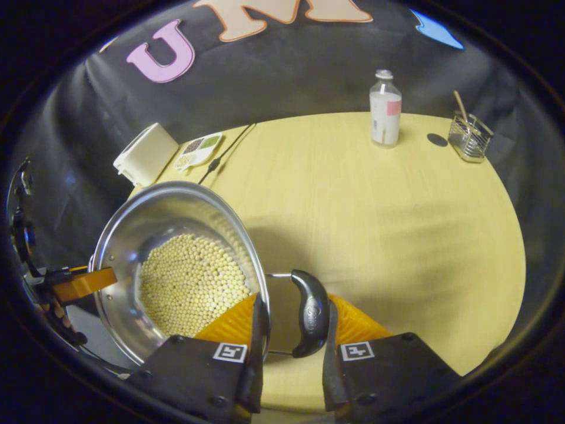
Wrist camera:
[request] How do point [219, 186] and the bare worktop at pixel [372, 200] compare, which is closer to the camera?
[reply] The bare worktop at pixel [372, 200].
[request] When you look at this photo, can you tell me which of the two, the small bottle at pixel [385, 109] or point [180, 148], is positioned farther away from the camera that took it?
[reply] Point [180, 148].
[request] Of point [310, 191] and point [245, 137], which lies nearer to the camera?
[reply] Point [310, 191].
